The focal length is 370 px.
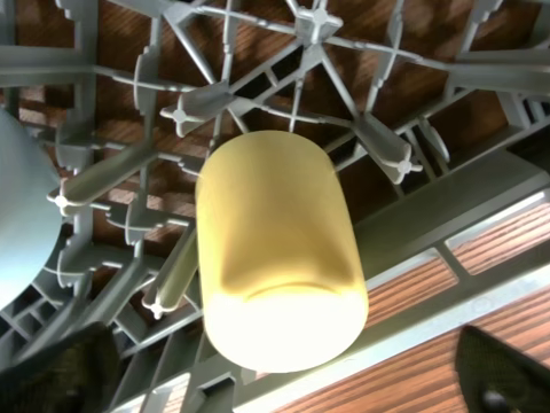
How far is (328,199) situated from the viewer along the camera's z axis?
14.4cm

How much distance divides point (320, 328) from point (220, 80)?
0.419ft

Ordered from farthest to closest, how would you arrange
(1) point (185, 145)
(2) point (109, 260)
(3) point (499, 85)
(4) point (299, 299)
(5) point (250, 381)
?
(2) point (109, 260) → (1) point (185, 145) → (5) point (250, 381) → (3) point (499, 85) → (4) point (299, 299)

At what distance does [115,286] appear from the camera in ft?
0.678

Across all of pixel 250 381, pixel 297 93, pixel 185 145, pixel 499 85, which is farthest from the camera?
pixel 185 145

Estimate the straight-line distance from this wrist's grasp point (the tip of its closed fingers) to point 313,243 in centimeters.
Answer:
4.0

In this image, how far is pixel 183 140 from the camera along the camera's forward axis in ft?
0.679

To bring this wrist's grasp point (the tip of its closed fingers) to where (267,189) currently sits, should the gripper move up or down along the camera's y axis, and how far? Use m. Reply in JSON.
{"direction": "up", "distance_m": 0.041}

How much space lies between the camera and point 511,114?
0.640ft

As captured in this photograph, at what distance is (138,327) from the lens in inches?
9.56

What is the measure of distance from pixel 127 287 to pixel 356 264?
138 millimetres

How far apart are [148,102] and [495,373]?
6.98 inches

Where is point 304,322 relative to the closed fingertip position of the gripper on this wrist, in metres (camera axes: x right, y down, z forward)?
(0.008, 0.005, 0.030)

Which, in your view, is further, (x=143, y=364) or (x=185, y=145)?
(x=143, y=364)

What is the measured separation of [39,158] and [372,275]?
0.159 m

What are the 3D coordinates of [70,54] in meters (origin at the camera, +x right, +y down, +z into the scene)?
(-0.095, -0.071, 0.174)

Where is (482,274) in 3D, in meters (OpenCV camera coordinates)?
(0.077, 0.025, 0.134)

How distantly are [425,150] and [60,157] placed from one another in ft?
0.628

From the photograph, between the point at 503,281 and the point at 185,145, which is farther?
the point at 185,145

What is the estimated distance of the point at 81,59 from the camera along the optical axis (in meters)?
0.182

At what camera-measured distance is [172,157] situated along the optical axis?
0.203 m

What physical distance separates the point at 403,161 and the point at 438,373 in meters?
0.218

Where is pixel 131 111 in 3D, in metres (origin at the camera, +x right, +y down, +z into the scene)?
(-0.079, -0.052, 0.206)

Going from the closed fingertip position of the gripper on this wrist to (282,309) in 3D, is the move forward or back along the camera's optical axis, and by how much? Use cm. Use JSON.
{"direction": "forward", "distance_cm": 2.7}

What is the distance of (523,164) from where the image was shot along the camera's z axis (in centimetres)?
17.1

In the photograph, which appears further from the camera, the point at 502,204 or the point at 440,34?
the point at 440,34

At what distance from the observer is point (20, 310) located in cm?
25.2
